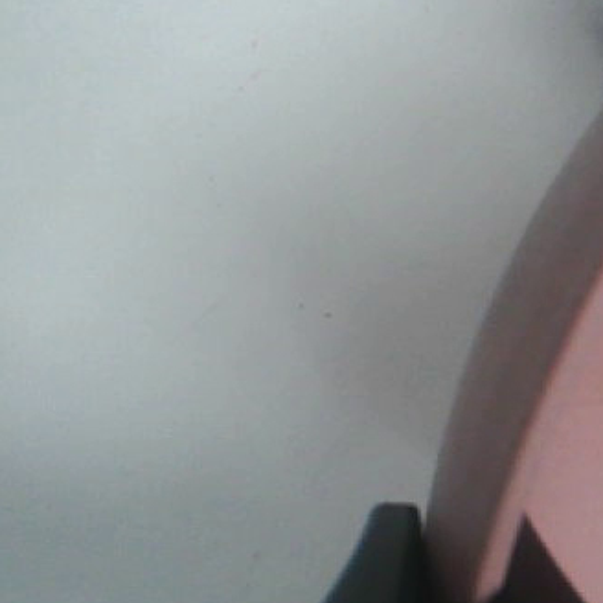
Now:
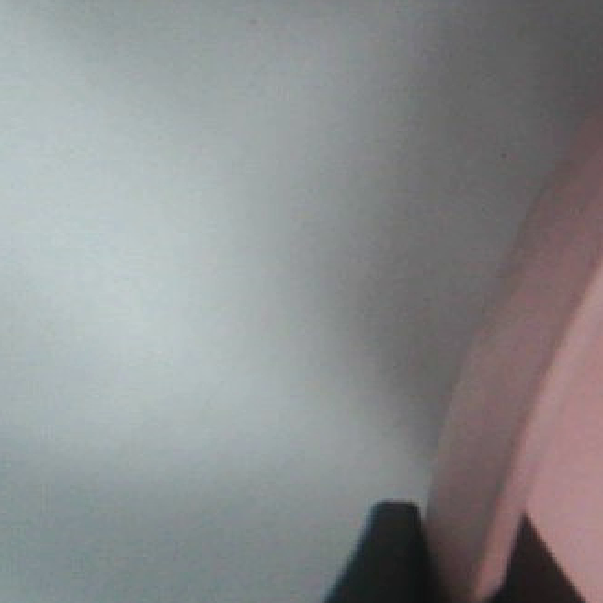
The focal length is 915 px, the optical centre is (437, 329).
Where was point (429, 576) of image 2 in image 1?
on the gripper
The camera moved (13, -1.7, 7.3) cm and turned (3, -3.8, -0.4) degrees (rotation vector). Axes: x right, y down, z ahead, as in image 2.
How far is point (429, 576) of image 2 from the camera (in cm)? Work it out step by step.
In image 1: it moves with the camera, so can't triangulate
Estimated depth ≈ 10.0 cm
